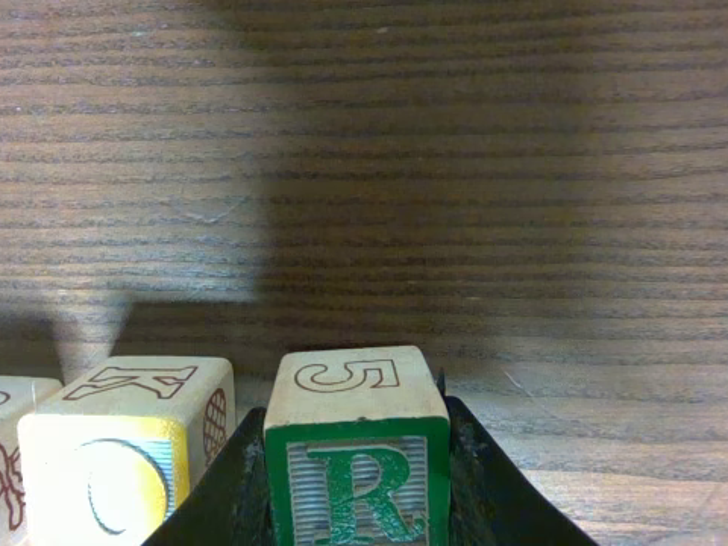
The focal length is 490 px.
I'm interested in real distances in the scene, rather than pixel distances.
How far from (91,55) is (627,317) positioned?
0.412 feet

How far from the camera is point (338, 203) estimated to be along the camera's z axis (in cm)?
10.4

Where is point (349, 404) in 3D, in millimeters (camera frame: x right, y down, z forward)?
(-2, 22, 81)

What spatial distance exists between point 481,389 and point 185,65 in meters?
0.09

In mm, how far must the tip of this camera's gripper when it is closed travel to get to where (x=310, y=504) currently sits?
18

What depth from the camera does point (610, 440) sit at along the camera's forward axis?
112 mm

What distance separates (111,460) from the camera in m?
0.08

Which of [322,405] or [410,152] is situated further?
[410,152]

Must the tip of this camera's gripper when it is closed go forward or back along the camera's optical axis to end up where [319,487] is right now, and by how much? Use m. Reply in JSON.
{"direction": "back", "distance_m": 0.018}

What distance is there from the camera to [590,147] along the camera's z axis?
10.2 centimetres

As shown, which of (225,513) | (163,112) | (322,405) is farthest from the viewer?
(163,112)

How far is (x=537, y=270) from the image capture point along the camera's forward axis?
0.347 ft

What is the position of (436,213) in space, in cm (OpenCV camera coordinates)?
(1.5, -1.3, 10.4)

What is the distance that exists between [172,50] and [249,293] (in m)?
0.05

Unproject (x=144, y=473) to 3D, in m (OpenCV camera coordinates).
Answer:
(-0.037, 0.034, 0.081)

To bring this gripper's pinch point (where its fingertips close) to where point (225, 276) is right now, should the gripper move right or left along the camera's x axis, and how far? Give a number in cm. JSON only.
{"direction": "left", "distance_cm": 2.6}

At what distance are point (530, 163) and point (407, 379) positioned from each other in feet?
0.17

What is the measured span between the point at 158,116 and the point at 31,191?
0.109 feet

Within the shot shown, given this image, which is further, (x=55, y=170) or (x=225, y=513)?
(x=55, y=170)

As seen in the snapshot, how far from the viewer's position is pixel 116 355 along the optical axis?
0.11 m

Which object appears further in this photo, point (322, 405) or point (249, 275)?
point (249, 275)

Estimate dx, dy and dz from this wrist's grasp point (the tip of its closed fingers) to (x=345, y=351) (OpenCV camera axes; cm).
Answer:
(0.0, -1.8, 0.8)

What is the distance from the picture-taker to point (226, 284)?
4.20 inches

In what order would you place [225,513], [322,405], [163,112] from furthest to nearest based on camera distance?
[163,112] → [322,405] → [225,513]

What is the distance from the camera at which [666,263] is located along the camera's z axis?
105 millimetres

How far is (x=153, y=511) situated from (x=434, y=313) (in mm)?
65

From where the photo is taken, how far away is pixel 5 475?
9.1 centimetres
